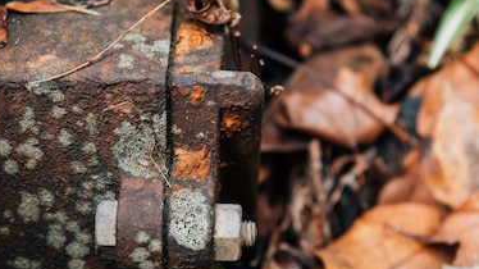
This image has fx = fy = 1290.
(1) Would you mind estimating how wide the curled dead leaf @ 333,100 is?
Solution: 4.8 cm
